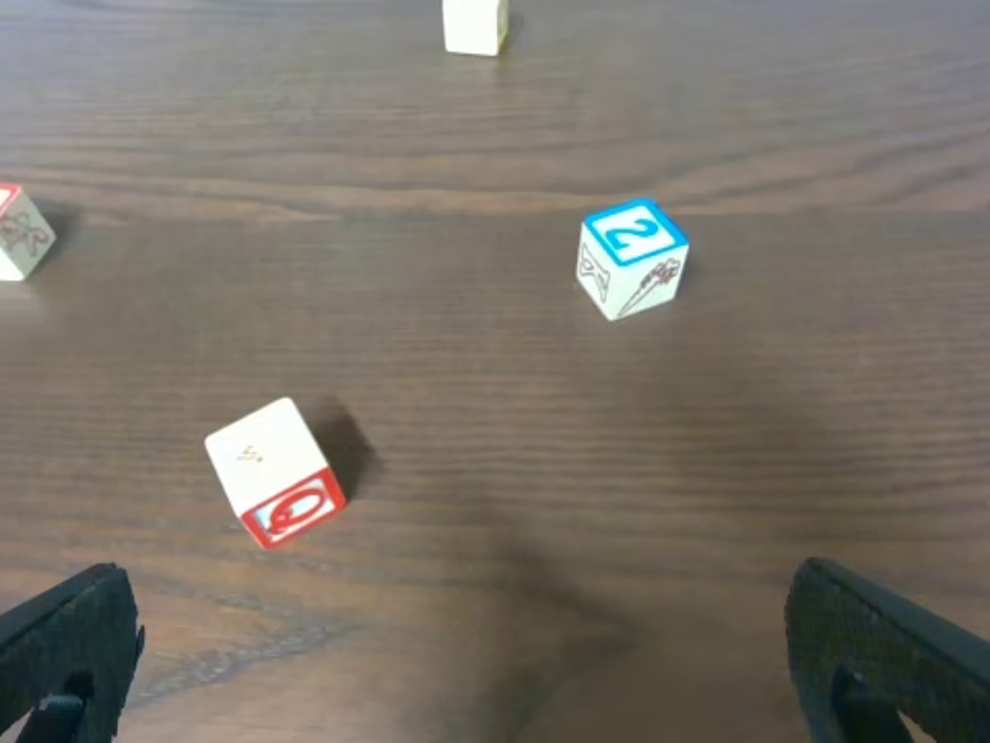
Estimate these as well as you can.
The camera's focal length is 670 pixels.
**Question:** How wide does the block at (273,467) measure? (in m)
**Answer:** My estimate is 0.030 metres.

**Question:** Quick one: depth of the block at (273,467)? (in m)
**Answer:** 0.204 metres from the camera.

